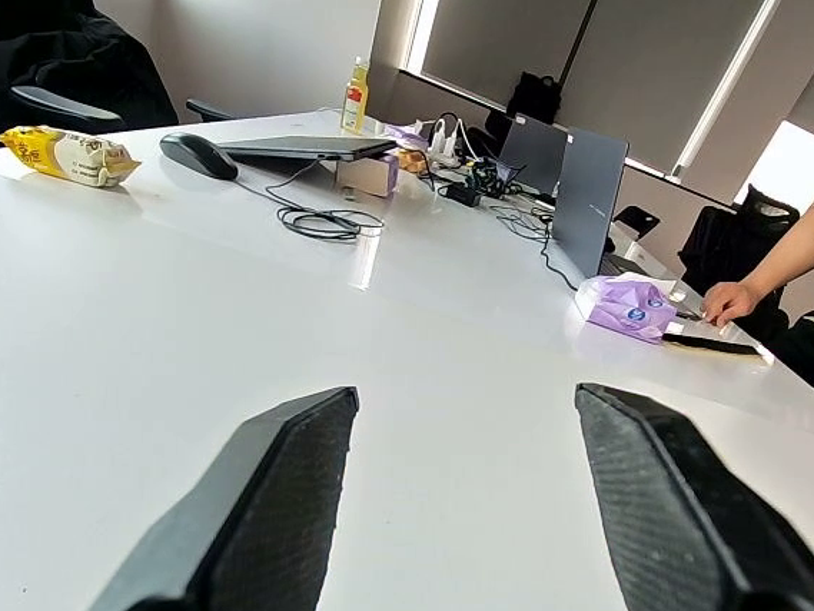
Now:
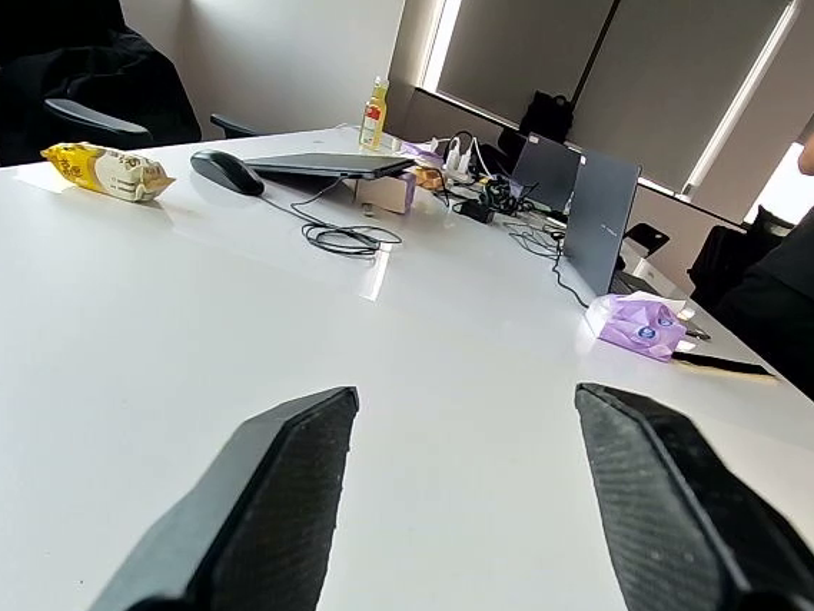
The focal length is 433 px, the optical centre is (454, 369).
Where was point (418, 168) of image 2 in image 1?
[402, 150]
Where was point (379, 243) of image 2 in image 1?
[360, 228]
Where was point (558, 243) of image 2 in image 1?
[547, 226]
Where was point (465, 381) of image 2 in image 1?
[450, 367]
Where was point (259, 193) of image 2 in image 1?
[233, 177]
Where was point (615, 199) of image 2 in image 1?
[603, 179]
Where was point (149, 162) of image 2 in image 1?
[112, 145]
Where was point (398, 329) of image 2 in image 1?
[380, 315]
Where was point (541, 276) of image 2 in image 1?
[530, 260]
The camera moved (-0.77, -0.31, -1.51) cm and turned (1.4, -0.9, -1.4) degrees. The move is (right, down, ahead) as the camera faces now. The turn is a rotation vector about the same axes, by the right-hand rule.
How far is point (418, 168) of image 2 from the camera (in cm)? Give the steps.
Same point in image 1: (402, 150)
Lens distortion: small
With the camera's turn undone = (402, 150) rotated by (-1.4, 0.9, 1.4) degrees = (415, 162)
Parallax in y = 162 - 168 = -6 px, too small to triangulate
Depth ≈ 108.5 cm
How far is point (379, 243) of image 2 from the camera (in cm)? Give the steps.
Same point in image 1: (360, 228)
Lens distortion: small
With the camera's turn undone = (360, 228) rotated by (-1.4, 0.9, 1.4) degrees = (371, 238)
Parallax in x = 371 - 379 = -8 px, too small to triangulate
Depth ≈ 63.9 cm
